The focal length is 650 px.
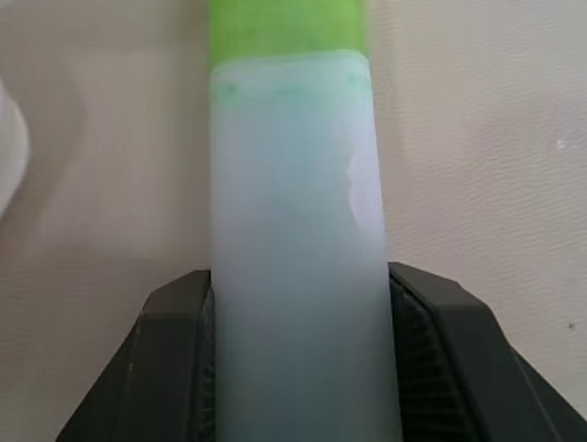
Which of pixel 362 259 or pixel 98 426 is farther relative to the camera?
pixel 362 259

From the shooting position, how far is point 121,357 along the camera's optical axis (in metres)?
0.069

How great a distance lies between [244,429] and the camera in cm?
8.2

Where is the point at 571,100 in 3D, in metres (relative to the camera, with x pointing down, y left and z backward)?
(-0.021, -0.049, -0.117)

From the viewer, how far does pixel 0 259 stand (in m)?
0.101

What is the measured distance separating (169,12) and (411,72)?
0.148 feet

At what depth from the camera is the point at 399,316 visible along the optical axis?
3.34 inches

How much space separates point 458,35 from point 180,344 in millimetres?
81

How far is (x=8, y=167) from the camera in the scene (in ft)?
0.325

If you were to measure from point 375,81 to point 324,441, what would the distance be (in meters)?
0.064

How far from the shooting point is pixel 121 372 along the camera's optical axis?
0.068 metres

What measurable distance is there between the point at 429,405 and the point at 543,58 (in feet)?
0.246

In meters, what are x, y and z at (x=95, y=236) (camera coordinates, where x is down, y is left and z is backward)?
(0.003, 0.033, -0.104)

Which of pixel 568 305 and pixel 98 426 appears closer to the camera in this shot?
pixel 98 426

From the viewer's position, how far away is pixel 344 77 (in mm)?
96

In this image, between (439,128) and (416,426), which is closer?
(416,426)

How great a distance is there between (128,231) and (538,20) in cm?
8.4

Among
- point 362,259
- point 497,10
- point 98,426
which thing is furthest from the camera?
point 497,10

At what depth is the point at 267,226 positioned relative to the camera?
0.090 meters

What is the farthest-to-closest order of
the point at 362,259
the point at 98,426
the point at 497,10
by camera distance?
the point at 497,10, the point at 362,259, the point at 98,426

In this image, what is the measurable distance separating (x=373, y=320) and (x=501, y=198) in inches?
1.47

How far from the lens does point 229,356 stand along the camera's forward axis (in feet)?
0.278

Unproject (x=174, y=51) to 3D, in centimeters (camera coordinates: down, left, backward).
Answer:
(-3.0, 2.2, -11.5)
